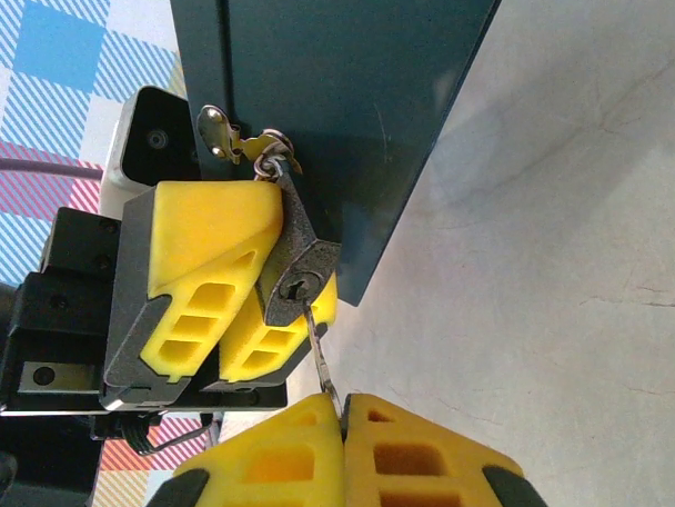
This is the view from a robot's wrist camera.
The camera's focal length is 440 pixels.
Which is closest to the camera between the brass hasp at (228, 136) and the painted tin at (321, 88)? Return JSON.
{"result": "painted tin"}
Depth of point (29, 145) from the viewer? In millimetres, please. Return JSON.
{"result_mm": 550}
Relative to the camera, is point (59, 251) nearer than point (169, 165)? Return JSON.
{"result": true}
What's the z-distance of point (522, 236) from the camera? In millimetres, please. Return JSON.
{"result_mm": 190}
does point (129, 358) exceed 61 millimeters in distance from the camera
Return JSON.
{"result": true}
